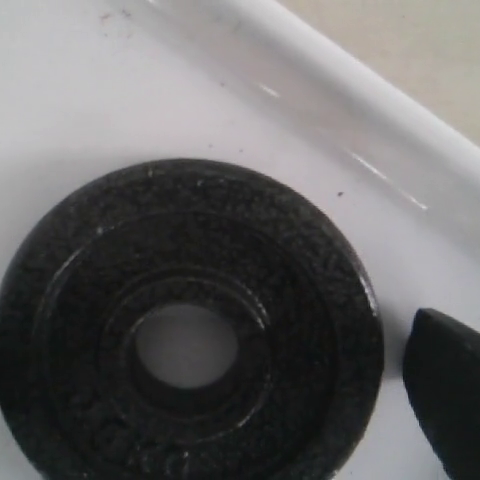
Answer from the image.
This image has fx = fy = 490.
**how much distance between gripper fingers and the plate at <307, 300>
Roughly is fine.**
3 centimeters

